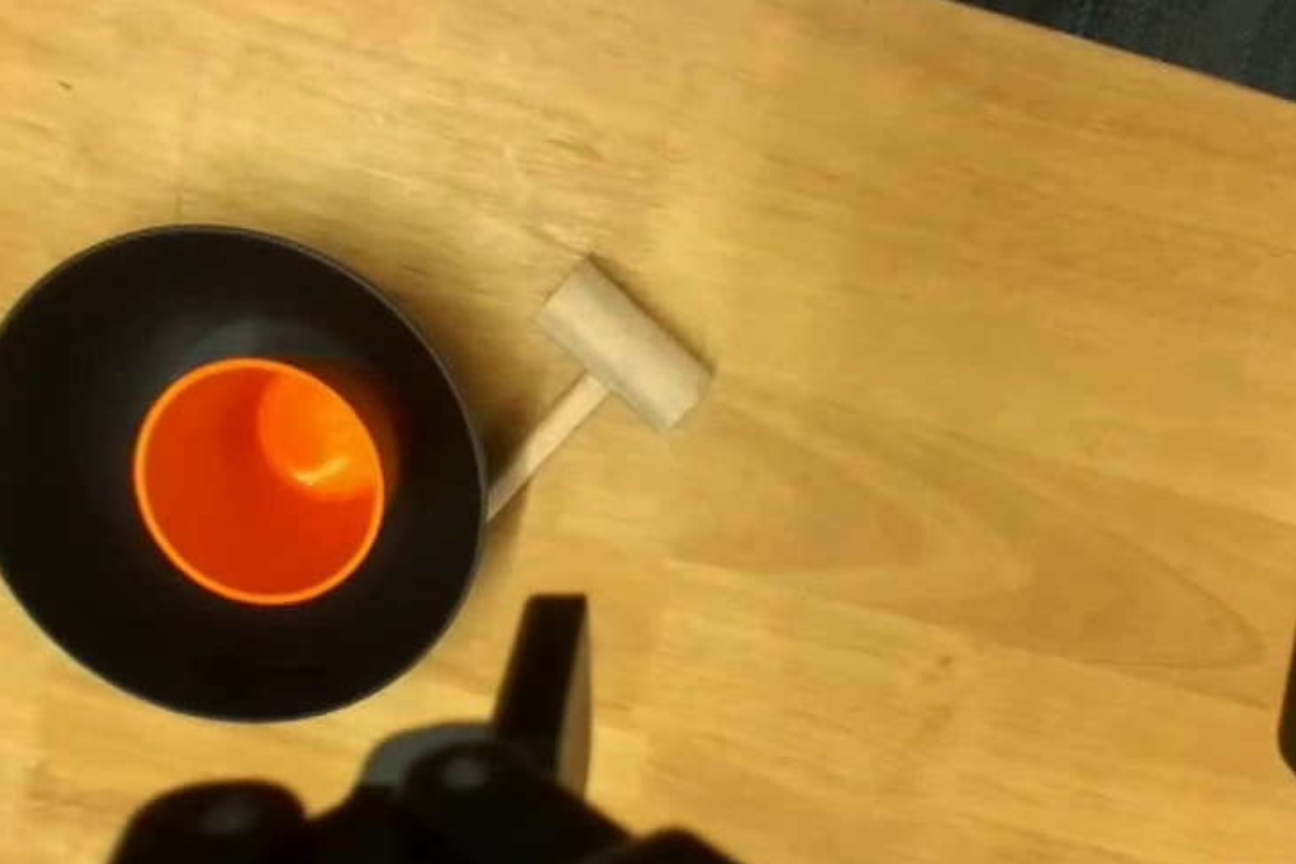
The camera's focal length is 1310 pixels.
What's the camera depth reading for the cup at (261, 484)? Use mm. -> 484
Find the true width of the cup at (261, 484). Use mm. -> 86
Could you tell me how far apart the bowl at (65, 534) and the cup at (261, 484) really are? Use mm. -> 73
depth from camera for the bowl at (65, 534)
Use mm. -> 482
